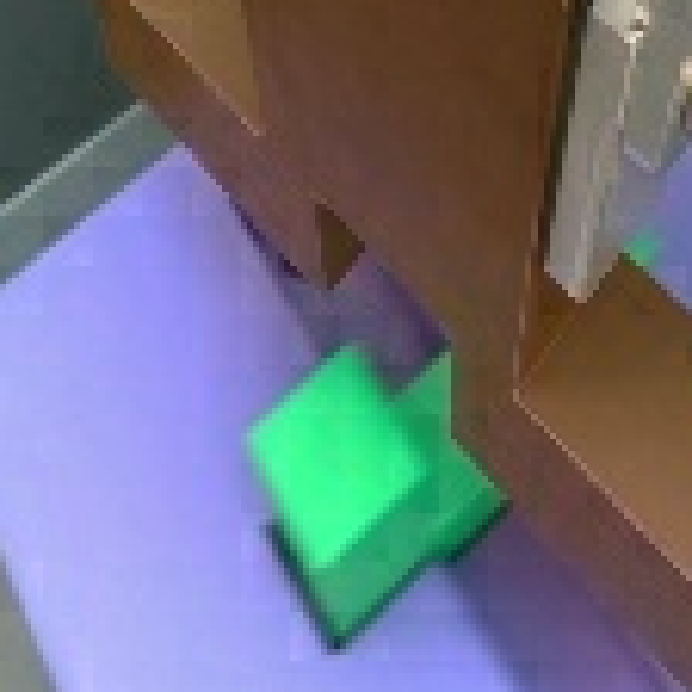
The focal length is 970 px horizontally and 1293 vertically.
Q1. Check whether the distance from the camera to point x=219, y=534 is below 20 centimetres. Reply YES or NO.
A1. NO

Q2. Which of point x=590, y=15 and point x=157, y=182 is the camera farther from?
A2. point x=157, y=182

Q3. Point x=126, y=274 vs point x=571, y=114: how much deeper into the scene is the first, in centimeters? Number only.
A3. 18.5

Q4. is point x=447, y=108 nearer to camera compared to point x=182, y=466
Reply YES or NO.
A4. YES

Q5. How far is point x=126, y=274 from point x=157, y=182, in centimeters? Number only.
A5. 2.6

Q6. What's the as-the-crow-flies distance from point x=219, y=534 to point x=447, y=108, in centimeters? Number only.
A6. 16.5

